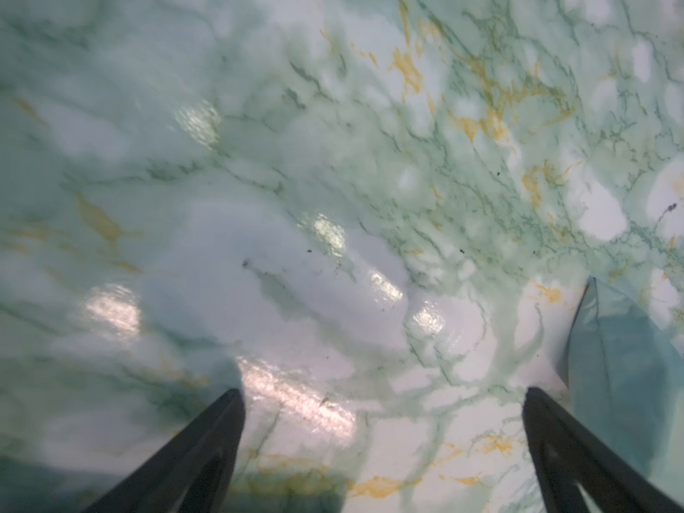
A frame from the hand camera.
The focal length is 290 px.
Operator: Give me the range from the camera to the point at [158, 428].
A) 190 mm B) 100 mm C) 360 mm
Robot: B
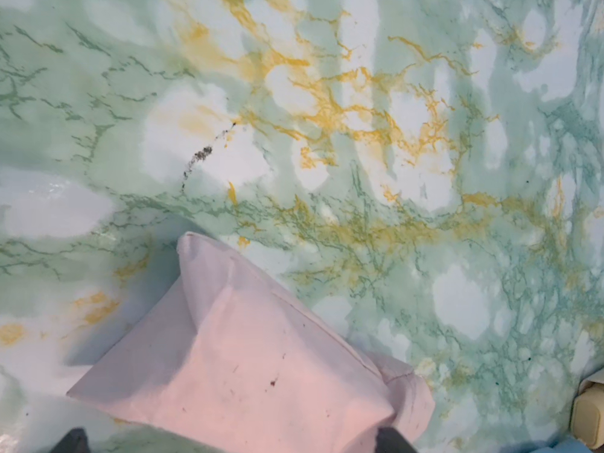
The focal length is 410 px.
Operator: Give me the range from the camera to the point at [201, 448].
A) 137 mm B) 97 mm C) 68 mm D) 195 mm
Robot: D
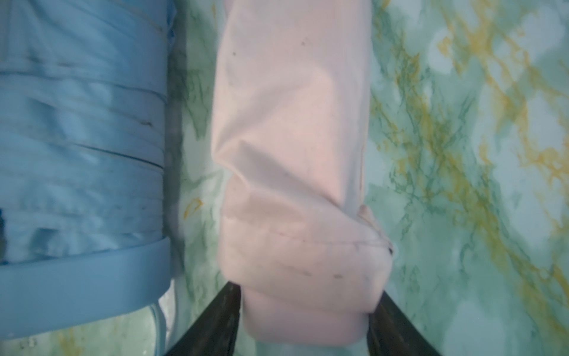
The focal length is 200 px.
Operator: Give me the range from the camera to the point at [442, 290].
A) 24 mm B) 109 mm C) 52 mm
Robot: B
